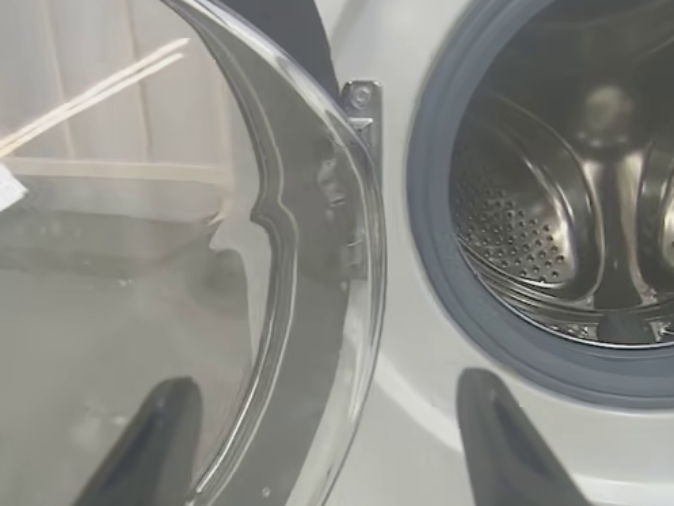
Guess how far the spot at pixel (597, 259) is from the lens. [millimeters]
813 millimeters, roughly.
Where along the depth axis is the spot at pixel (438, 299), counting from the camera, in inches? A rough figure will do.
It's 20 inches away.
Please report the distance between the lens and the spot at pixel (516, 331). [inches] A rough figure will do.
Roughly 20 inches.
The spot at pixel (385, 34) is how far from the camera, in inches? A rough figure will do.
I'd say 18 inches.
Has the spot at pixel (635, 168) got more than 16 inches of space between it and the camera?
yes
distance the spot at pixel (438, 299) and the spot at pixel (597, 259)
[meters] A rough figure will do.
Around 0.39 meters, point to point.
